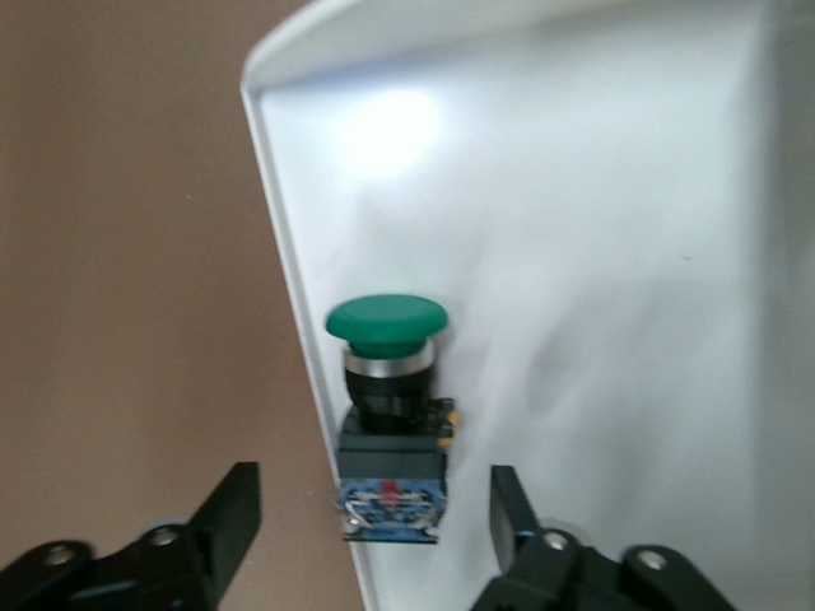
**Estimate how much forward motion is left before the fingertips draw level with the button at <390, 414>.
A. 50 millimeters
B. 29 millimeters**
A

